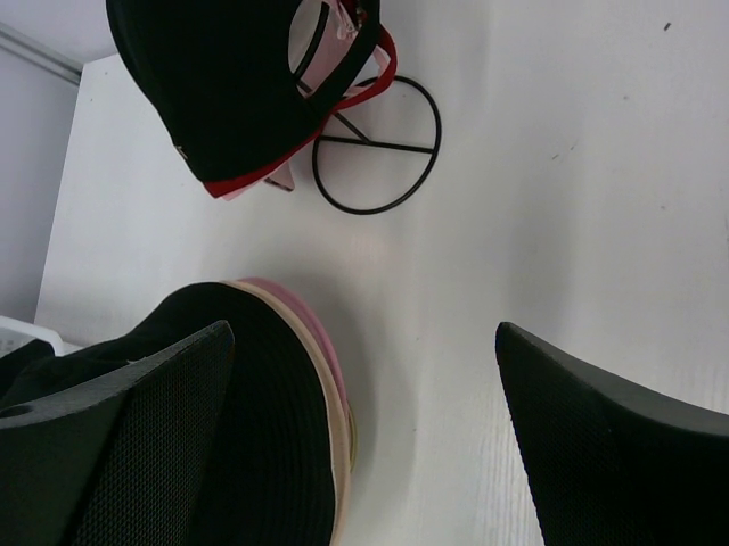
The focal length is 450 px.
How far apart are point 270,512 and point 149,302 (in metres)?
0.396

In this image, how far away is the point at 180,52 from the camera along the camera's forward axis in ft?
0.804

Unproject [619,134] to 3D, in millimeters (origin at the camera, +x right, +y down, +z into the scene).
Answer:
(192, -109, 340)

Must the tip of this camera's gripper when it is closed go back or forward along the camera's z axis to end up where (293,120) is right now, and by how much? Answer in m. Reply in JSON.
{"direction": "forward", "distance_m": 0.116}

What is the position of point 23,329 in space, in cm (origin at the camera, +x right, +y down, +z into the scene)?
(-49.3, 7.6, 62.7)

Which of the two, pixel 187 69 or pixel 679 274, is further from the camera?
pixel 679 274

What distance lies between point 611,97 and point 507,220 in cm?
12.3

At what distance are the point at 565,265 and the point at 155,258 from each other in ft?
1.628

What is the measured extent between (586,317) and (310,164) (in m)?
0.310

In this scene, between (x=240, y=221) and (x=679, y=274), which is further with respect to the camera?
(x=240, y=221)

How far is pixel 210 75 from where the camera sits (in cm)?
25.0

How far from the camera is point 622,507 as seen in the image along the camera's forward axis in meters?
0.076

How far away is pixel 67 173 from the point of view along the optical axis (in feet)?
2.363

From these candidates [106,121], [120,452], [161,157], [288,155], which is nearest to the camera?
[120,452]

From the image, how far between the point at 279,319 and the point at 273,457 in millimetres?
96

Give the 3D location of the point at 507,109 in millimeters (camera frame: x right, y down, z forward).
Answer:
(120, -144, 385)

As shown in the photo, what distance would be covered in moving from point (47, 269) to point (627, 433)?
85.3cm

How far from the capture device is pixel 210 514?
0.811 ft

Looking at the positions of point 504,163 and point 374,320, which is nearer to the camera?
point 504,163

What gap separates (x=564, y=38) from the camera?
14.53 inches

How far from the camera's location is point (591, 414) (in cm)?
8.6

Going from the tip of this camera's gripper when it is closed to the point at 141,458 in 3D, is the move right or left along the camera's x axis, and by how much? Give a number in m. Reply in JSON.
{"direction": "left", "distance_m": 0.045}

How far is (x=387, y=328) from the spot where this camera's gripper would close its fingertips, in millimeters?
264

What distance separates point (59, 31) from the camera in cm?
66.4

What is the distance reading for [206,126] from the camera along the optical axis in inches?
10.50

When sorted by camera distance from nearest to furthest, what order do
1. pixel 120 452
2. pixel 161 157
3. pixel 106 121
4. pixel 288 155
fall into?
pixel 120 452, pixel 288 155, pixel 161 157, pixel 106 121

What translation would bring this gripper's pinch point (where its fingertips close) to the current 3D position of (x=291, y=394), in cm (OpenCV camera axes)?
(-5.0, 6.1, 14.2)
